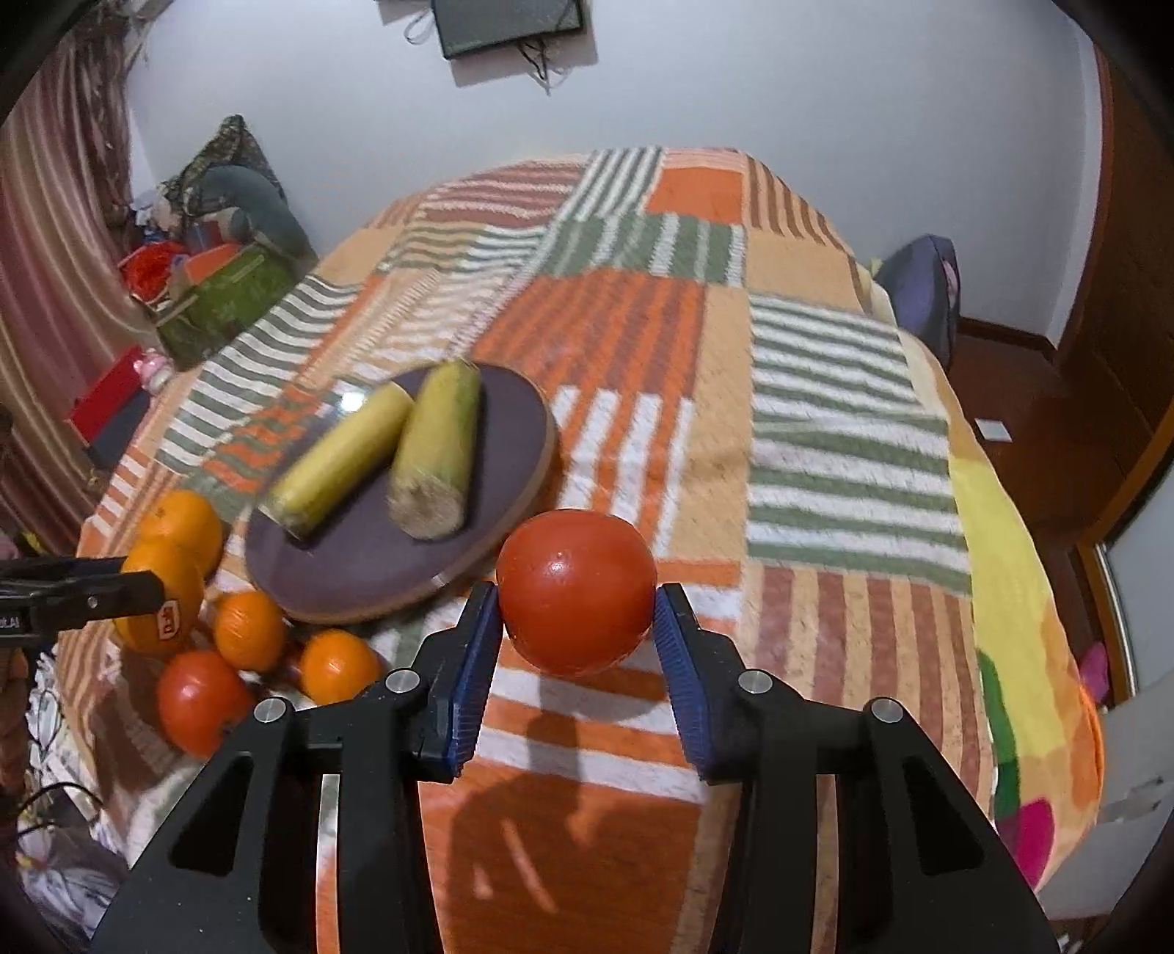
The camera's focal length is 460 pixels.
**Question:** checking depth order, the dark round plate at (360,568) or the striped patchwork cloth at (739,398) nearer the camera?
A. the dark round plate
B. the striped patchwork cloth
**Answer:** A.

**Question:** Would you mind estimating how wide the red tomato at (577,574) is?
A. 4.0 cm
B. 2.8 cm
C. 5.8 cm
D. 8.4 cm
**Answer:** A.

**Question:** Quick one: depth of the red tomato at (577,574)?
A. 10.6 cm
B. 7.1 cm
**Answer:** A.

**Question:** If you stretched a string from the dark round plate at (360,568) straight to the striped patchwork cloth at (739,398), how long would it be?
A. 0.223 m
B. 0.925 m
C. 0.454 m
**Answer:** A.

